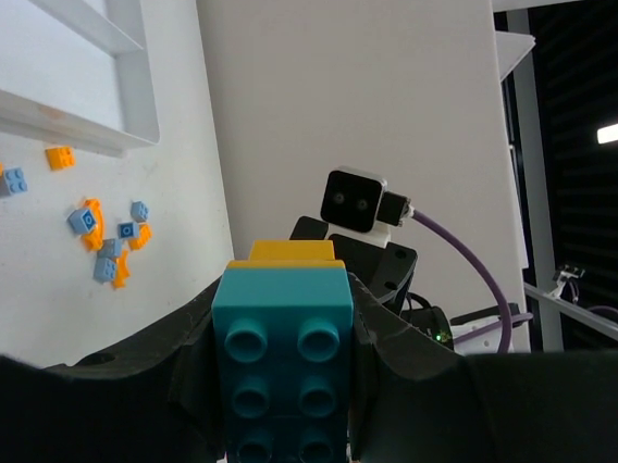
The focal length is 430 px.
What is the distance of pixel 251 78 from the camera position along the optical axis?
0.812m

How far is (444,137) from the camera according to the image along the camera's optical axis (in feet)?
2.621

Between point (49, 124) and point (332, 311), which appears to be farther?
point (49, 124)

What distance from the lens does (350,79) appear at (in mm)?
800

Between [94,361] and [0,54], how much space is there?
30.3 cm

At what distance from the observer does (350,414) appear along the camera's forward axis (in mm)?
102

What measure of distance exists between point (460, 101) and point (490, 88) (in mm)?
59

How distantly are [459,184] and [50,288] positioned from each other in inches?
27.60

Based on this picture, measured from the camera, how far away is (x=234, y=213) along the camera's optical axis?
835 mm

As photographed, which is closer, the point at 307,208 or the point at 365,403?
the point at 365,403

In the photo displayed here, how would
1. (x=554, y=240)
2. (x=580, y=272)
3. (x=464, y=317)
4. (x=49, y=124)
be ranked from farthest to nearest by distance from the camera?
1. (x=554, y=240)
2. (x=580, y=272)
3. (x=464, y=317)
4. (x=49, y=124)

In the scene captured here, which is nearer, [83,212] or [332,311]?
[332,311]

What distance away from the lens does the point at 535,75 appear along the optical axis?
3.482 m

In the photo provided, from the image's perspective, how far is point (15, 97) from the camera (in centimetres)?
24.4

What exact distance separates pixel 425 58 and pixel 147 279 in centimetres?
63.7

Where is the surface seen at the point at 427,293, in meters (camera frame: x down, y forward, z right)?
(0.122, 0.824, 0.230)

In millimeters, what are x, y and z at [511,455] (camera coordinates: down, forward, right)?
(16, 30, 15)

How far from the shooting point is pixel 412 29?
785 millimetres

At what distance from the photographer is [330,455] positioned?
0.348ft

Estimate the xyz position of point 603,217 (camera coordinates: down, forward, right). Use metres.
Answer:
(-0.096, 2.959, 2.083)

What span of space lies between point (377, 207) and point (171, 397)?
25.8 cm

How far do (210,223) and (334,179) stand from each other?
41.1 cm

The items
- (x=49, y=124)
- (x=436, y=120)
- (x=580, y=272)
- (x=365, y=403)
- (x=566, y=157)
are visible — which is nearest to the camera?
(x=365, y=403)
